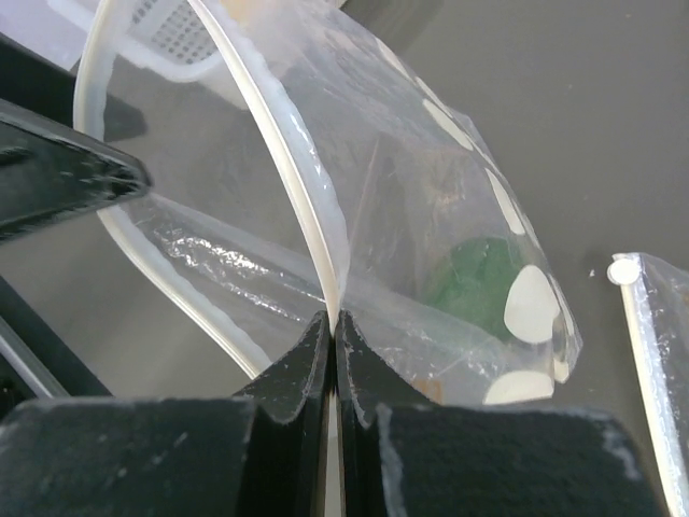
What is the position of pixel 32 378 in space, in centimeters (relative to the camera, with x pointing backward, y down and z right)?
(-38.4, 10.7, -28.7)

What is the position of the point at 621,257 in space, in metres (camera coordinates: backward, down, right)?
(-0.266, -0.003, 0.176)

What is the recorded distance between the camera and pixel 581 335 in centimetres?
29.2

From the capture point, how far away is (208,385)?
1.135 ft

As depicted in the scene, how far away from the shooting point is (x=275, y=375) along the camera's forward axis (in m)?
0.088

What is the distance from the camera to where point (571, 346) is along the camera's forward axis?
29.0 cm

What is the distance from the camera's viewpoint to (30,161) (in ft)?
0.437

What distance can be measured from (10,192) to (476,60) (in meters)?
0.359

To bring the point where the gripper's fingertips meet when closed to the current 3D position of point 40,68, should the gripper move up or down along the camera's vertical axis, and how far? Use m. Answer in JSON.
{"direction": "up", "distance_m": 0.113}

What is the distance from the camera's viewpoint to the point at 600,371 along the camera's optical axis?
0.284m

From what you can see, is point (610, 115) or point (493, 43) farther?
point (493, 43)

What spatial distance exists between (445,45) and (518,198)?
162mm

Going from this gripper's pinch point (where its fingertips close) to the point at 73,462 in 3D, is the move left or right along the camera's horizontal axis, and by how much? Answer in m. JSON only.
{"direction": "left", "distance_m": 0.016}

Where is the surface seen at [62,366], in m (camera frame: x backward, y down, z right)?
(-0.385, 0.096, -0.259)

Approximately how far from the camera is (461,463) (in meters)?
0.031

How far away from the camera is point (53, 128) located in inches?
5.27

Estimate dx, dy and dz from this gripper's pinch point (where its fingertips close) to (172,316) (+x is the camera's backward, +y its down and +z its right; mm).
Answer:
(-222, 27, -148)

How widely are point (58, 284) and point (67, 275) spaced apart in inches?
0.50

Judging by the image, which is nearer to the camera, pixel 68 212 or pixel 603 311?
pixel 68 212

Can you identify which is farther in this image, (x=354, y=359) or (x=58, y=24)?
(x=58, y=24)

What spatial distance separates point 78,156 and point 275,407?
0.390 ft

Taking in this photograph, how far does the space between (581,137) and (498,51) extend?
107 millimetres

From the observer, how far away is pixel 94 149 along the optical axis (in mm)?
140

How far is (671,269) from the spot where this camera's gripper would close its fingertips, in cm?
22.5

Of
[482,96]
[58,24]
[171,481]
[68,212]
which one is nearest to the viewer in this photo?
[171,481]

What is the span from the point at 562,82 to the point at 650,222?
13.4 centimetres

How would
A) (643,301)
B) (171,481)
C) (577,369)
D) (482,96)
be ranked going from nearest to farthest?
(171,481), (643,301), (577,369), (482,96)
